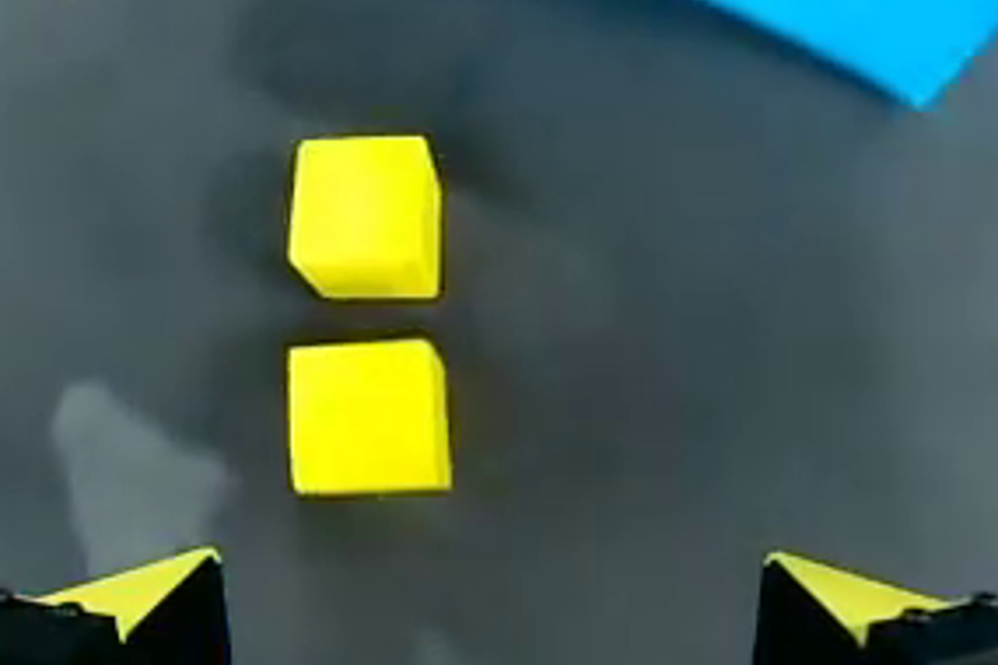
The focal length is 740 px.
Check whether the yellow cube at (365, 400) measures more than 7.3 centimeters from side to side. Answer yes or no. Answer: No.
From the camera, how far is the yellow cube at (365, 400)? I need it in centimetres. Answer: About 14.9 centimeters from the camera.
